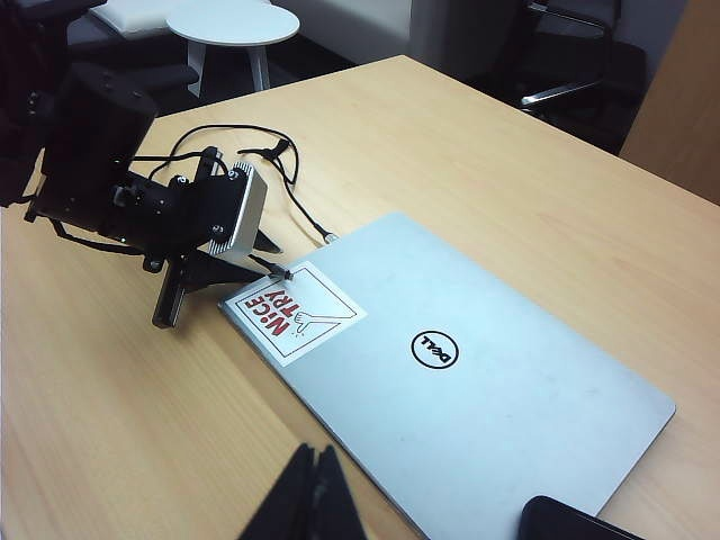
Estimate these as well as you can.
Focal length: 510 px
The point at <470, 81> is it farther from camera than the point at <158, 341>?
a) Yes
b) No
a
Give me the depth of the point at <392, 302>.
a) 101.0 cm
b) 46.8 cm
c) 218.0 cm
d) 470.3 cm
b
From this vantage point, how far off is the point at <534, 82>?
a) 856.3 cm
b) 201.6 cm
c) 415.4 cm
b
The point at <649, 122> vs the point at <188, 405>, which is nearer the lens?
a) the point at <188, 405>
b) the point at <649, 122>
a
